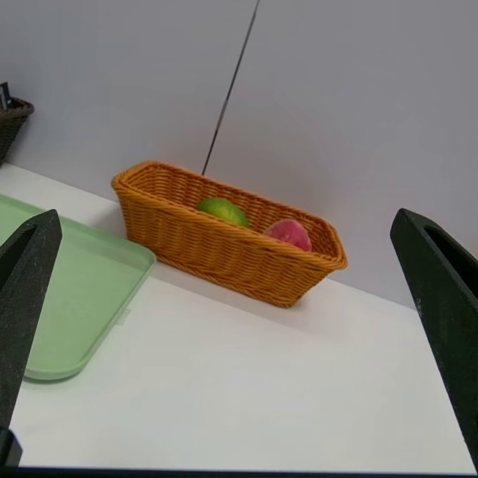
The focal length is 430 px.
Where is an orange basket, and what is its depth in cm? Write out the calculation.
Location: (220, 251)
Opposite edges: (119, 198), (330, 272)
Size in pixels = sqrt((330 - 119)**2 + (272 - 198)**2) = 224 px
Physical size ~ 25.4 cm
Distance = focal length * physical size / size in pixels = 430 * 25.4 / 224 = 48.8 cm
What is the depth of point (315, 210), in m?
0.647
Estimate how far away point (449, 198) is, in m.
0.603
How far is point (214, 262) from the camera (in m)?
0.521
